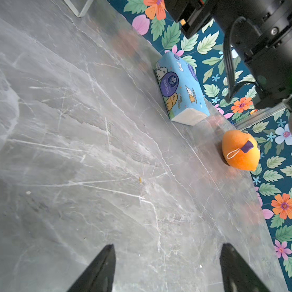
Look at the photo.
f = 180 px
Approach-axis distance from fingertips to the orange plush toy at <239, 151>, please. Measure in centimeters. ~36.2 cm.
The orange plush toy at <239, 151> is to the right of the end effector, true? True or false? True.
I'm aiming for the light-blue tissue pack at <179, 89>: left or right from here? Right.
